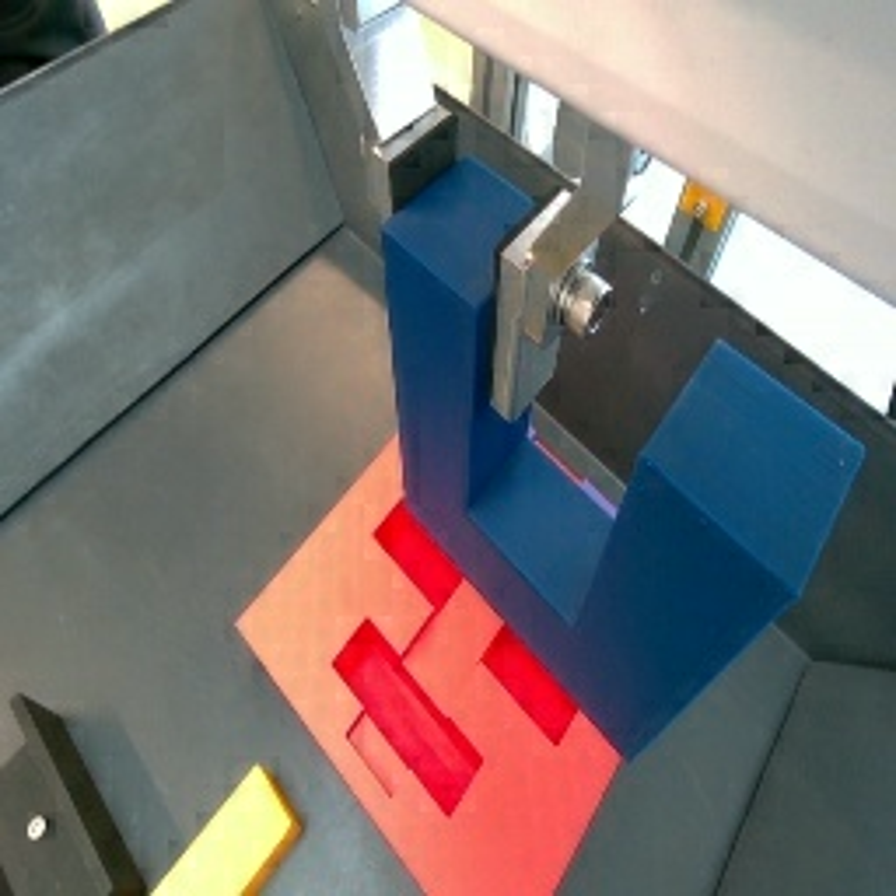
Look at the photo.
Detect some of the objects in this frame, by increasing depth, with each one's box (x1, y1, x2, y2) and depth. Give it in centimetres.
1. yellow block: [154, 766, 301, 896], 33.3 cm
2. black bracket: [0, 696, 147, 896], 35.7 cm
3. red board with slots: [238, 441, 620, 896], 38.0 cm

